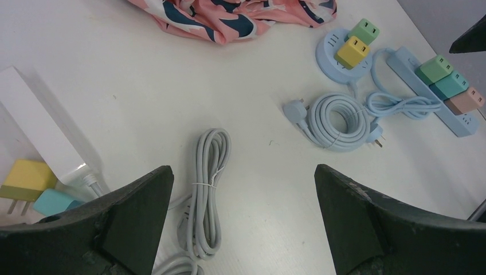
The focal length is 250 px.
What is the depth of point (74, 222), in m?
0.068
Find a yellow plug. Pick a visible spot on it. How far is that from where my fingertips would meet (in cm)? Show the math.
Where the fingertips would meet: at (243, 169), depth ≈ 14.9 cm
Yellow plug: at (353, 51), depth ≈ 42.2 cm
Forward = object depth - fingertip depth = 42.2 - 14.9 = 27.3 cm
Right of the fingertips ≈ 18.4 cm
Down from the fingertips ≈ -16.7 cm
Total distance = √(forward² + right² + down²) = √(27.3² + 18.4² + (-16.7)²) = 36.9 cm
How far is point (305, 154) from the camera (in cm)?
41.3
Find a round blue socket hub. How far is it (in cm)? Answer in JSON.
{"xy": [343, 75], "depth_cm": 45.8}
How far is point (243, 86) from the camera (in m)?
0.420
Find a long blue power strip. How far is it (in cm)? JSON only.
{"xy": [463, 123], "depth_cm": 50.0}
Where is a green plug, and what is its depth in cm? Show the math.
Position in the image: (365, 31)
Edge pixels: (355, 27), (372, 41)
Apparent size = √((372 - 355)² + (41 - 27)²) = 22 px
Actual size ≈ 4.1 cm
Distance = focal length · actual size / apparent size = 250 · 4.1 / 22 = 46.6 cm
